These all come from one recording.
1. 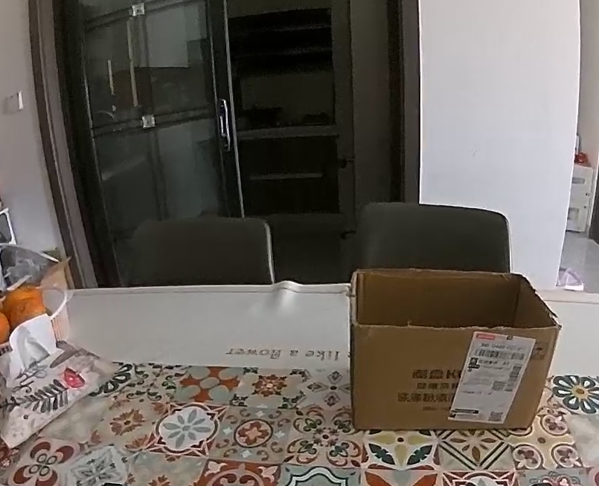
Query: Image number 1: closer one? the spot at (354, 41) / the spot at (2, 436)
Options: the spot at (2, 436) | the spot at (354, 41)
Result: the spot at (2, 436)
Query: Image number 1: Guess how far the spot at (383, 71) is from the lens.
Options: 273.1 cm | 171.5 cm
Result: 171.5 cm
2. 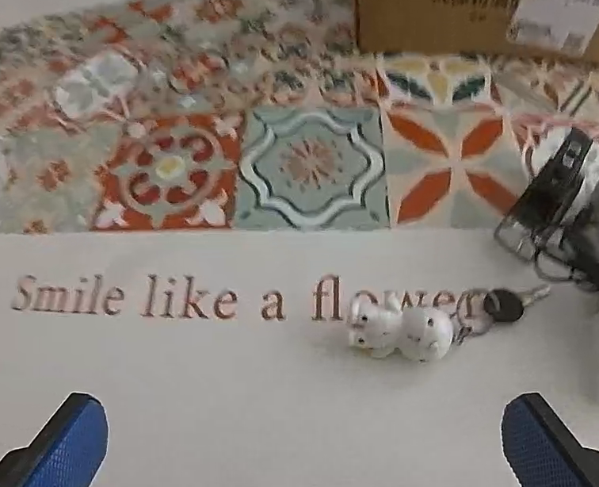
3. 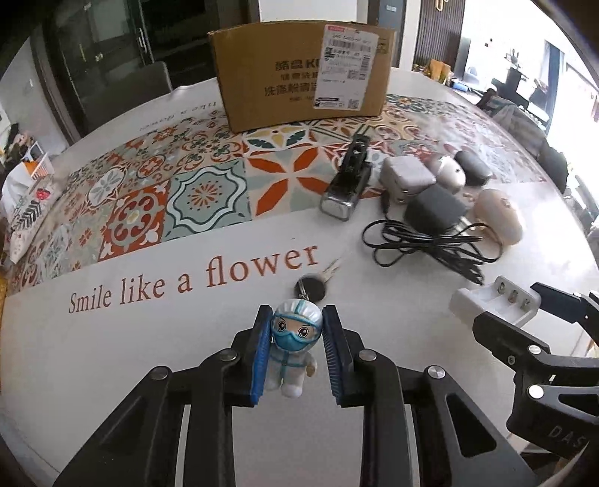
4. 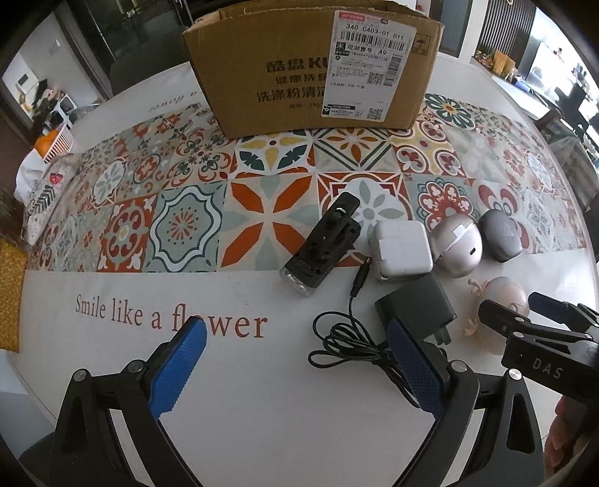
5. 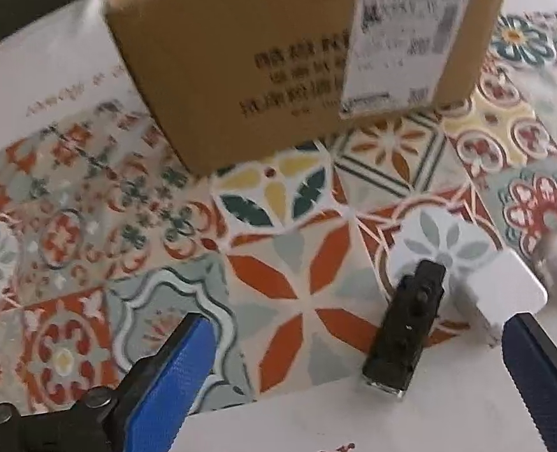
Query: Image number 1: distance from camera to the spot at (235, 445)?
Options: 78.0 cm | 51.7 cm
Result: 51.7 cm
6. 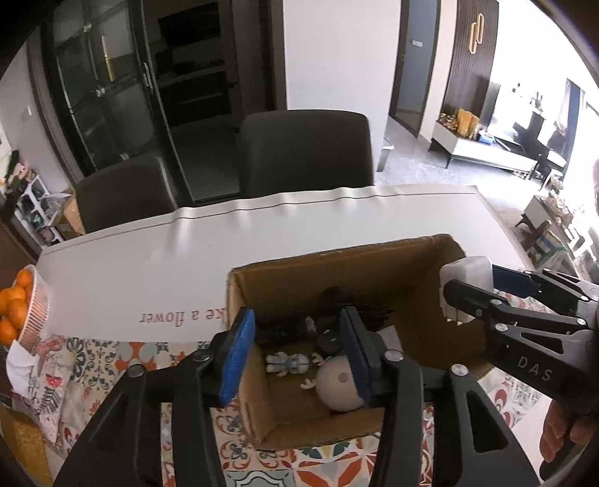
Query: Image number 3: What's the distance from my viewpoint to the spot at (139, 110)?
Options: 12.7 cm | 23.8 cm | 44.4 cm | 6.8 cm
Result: 44.4 cm
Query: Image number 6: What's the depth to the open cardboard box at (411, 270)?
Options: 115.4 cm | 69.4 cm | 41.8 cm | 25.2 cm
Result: 25.2 cm
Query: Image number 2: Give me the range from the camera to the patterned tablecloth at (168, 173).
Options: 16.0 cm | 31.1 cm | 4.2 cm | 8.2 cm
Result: 31.1 cm
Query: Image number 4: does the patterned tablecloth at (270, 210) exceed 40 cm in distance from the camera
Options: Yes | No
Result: No
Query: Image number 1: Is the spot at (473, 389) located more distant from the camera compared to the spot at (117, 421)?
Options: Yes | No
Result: No
